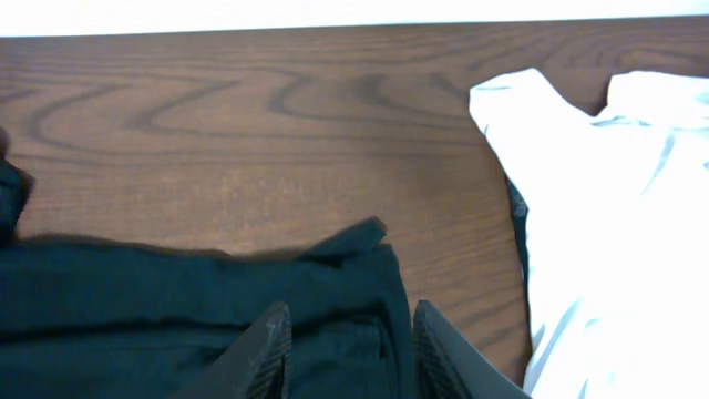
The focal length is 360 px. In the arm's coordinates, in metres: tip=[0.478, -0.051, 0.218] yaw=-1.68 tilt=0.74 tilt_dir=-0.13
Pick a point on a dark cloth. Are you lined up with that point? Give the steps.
Dark cloth: at (124, 316)
Spot straight below the gripper: (346, 319)
Offset right in the image ≈ -0.189 m
Offset up in the image ≈ -0.001 m
Image right, in the arm's axes = (cos(yaw), sin(yaw)) = (cos(-1.68), sin(-1.68)) = (-0.109, -0.994)
Image up, in the arm's axes = (-sin(yaw), cos(yaw)) = (0.994, -0.109)
Move = offset right · image right + offset up · image up = -0.189 · (-0.109, -0.994) + (-0.001) · (0.994, -0.109) = (0.020, 0.188) m
Goal = tip + move = (0.478, -0.051) + (0.020, 0.188) = (0.498, 0.137) m
Length of the move = √(0.020² + 0.188²) = 0.189 m
Lined up (within 0.02 m)? 0.189 ≥ 0.02, so no
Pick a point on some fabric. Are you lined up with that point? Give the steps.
Fabric: at (606, 171)
Spot straight below the gripper: (346, 319)
Offset right in the image ≈ 0.229 m
Offset up in the image ≈ 0.125 m
Image right, in the arm's axes = (cos(yaw), sin(yaw)) = (cos(-1.68), sin(-1.68)) = (-0.109, -0.994)
Image up, in the arm's axes = (-sin(yaw), cos(yaw)) = (0.994, -0.109)
Move = offset right · image right + offset up · image up = 0.229 · (-0.109, -0.994) + 0.125 · (0.994, -0.109) = (0.099, -0.241) m
Goal = tip + move = (0.478, -0.051) + (0.099, -0.241) = (0.577, -0.292) m
Length of the move = √(0.099² + (-0.241)²) = 0.261 m
Lined up (within 0.02 m)? 0.261 ≥ 0.02, so no
